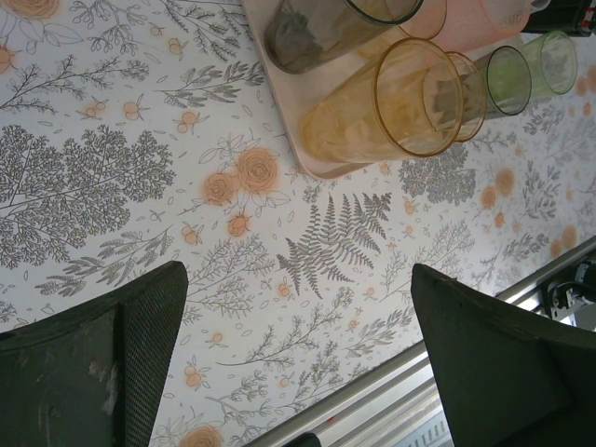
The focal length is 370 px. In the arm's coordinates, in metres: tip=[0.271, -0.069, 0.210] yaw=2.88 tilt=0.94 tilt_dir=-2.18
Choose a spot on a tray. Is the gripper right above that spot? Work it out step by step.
Tray: at (296, 92)
Going straight down, the gripper lands at: (206, 242)
Offset right in the image ≈ 0.088 m
Offset up in the image ≈ 0.148 m
Image right, in the arm's axes = (cos(yaw), sin(yaw)) = (cos(2.88), sin(2.88)) = (-0.966, 0.259)
Image up, in the arm's axes = (-sin(yaw), cos(yaw)) = (-0.259, -0.966)
Move = offset right · image right + offset up · image up = 0.088 · (-0.966, 0.259) + 0.148 · (-0.259, -0.966) = (-0.123, -0.120) m
New position = tip + move = (0.271, -0.069) + (-0.123, -0.120) = (0.148, -0.189) m
Length of the move = √((-0.123)² + (-0.120)²) = 0.172 m
Lined up (within 0.02 m)? 0.172 ≥ 0.02, so no
